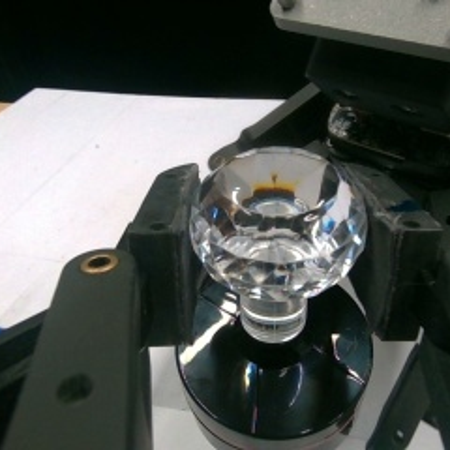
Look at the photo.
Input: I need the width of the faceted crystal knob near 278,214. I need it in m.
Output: 0.034 m
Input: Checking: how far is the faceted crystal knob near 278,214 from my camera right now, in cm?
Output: 8.0 cm
